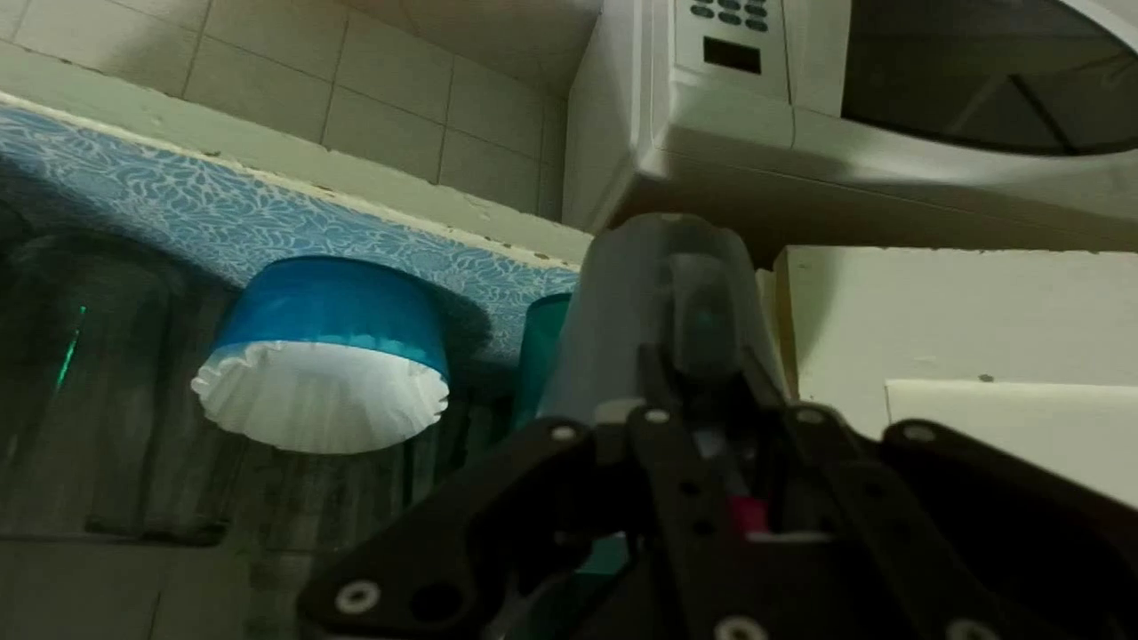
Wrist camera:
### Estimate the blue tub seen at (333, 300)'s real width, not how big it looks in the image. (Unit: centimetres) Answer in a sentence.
A grasp on the blue tub seen at (333, 300) requires a jaw opening of about 10.7 cm.

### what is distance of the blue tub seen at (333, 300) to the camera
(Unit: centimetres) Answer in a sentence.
From the viewpoint of this photo, the blue tub seen at (333, 300) is 30.4 cm away.

